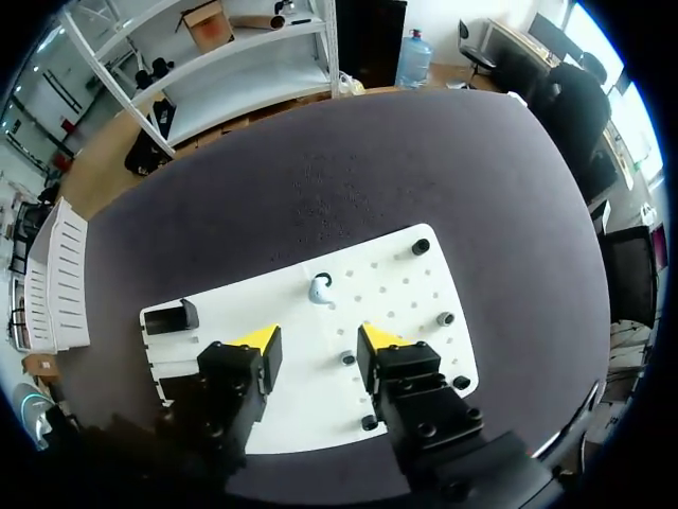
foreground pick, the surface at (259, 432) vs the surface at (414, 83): the surface at (259, 432)
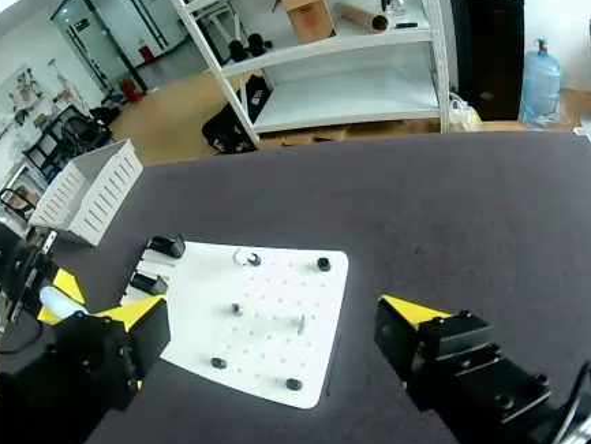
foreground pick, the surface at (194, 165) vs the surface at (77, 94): the surface at (194, 165)
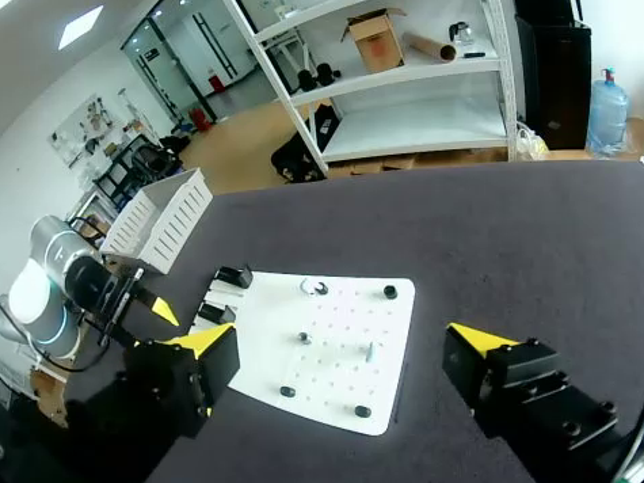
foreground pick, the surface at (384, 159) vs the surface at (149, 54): the surface at (384, 159)
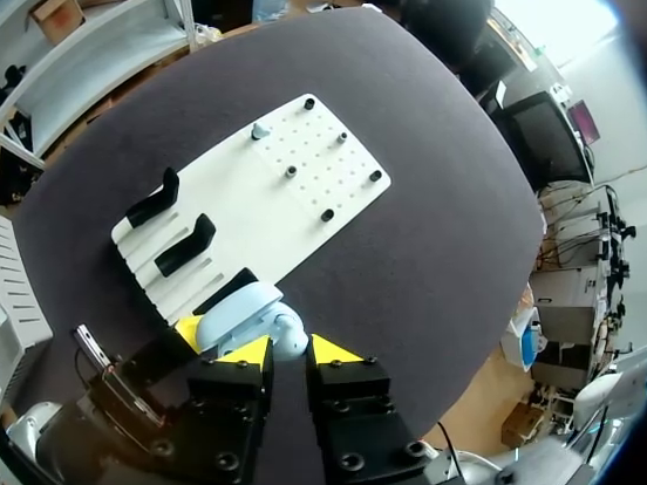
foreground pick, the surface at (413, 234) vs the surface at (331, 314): the surface at (331, 314)
